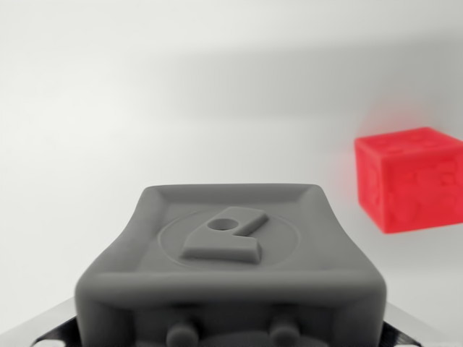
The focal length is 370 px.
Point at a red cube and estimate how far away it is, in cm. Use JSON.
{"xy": [409, 169], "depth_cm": 22.9}
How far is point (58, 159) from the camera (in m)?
0.281
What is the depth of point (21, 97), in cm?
26.9
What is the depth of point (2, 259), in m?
0.306
